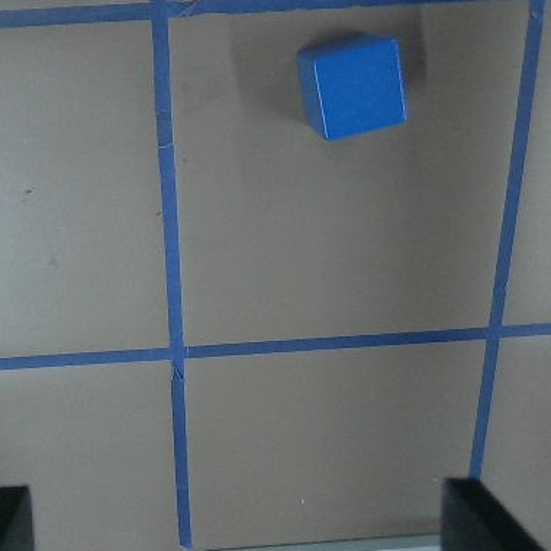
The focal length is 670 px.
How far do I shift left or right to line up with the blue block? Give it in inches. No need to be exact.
right 3 inches
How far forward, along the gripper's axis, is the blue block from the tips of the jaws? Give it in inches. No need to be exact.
9 inches
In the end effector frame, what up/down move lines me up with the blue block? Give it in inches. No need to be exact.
up 5 inches
